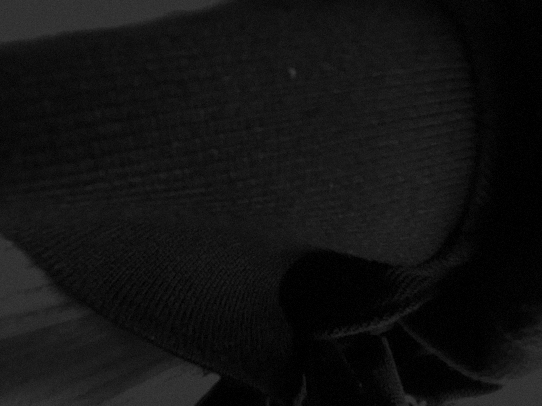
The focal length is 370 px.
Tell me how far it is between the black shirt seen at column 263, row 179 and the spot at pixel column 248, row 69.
20 mm

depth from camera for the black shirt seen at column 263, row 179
70 mm

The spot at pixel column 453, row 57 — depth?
76 mm

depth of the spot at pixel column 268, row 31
65 mm

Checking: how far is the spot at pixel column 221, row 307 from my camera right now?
77 mm

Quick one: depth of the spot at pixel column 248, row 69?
64 mm

